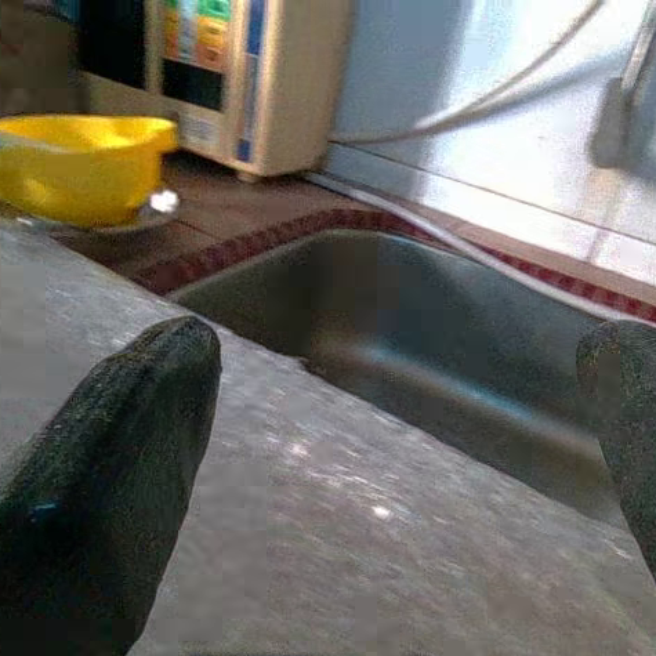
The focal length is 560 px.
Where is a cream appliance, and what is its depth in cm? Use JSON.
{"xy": [246, 72], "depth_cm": 46.0}
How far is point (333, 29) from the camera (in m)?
0.519
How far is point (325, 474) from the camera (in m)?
0.175
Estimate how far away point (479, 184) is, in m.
0.569
